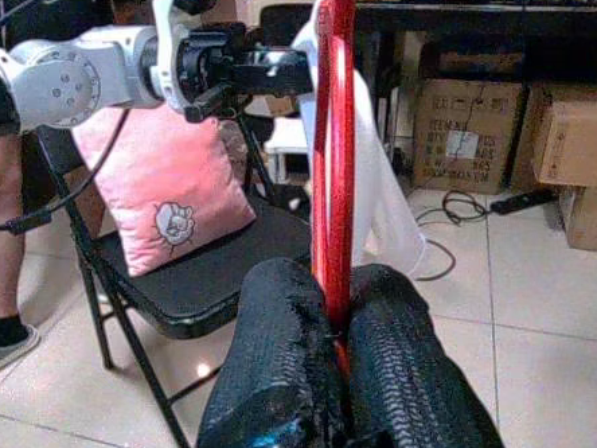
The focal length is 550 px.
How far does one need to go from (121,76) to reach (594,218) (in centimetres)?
131.6

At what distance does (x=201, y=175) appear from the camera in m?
0.93

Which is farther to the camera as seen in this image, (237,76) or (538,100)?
(538,100)

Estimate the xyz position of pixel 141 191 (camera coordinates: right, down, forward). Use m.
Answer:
(-0.262, -0.054, 0.890)

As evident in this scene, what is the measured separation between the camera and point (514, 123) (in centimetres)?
155.4

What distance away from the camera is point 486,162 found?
162.5 cm

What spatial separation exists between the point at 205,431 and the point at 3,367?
1.35 metres

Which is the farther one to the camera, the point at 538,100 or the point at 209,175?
the point at 538,100

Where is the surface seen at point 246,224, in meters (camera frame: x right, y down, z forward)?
(-0.099, 0.000, 1.011)

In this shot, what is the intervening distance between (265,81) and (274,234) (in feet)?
2.04

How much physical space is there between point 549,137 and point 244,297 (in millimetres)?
1391

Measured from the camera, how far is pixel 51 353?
1236mm

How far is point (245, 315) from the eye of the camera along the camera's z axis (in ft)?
0.26

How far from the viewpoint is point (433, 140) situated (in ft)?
5.38

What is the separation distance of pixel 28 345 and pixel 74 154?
1.857 feet

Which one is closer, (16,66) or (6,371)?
(16,66)

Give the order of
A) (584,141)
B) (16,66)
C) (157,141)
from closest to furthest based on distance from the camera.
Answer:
(16,66)
(157,141)
(584,141)

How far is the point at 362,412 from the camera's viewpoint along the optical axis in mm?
65

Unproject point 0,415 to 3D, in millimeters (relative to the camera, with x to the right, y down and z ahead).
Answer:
(-619, 397, 1091)

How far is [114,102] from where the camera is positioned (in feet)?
1.38

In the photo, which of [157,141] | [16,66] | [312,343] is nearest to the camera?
[312,343]

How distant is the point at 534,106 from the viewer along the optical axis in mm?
1506

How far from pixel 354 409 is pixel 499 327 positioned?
1.27m
